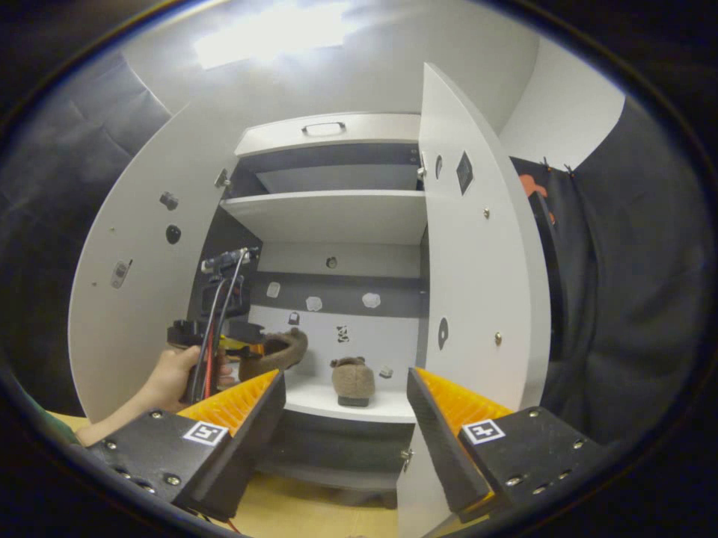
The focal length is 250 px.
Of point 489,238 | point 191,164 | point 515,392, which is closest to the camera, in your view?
point 515,392

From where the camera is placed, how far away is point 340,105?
1351 millimetres

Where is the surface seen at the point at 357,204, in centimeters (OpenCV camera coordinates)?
(-0.1, -16.0, 50.4)

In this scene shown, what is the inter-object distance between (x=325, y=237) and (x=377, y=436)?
66.5 centimetres

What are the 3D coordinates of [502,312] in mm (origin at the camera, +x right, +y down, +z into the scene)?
(89, 30, 127)

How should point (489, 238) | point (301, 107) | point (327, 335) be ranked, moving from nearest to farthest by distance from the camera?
point (489, 238), point (327, 335), point (301, 107)

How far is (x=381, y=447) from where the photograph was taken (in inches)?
17.36

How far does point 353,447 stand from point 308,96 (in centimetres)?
207.0

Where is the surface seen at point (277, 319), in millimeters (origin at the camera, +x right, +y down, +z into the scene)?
(-236, 166, 650)

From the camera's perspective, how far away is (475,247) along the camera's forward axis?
182 millimetres

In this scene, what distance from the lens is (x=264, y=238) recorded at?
70.5 centimetres

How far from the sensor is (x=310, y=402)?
363 millimetres

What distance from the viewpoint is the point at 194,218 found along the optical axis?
416mm

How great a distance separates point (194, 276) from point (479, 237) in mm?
522

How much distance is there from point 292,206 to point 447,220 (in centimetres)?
37.5

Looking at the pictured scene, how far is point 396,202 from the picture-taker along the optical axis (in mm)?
482

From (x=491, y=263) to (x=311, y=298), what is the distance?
56.6 cm

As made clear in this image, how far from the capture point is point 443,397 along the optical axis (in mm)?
104

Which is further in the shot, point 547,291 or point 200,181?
point 200,181

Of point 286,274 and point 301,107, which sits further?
point 301,107

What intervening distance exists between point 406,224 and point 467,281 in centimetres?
39.5

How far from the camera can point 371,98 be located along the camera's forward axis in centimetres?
128.4

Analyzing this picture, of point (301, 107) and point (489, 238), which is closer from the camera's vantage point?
point (489, 238)
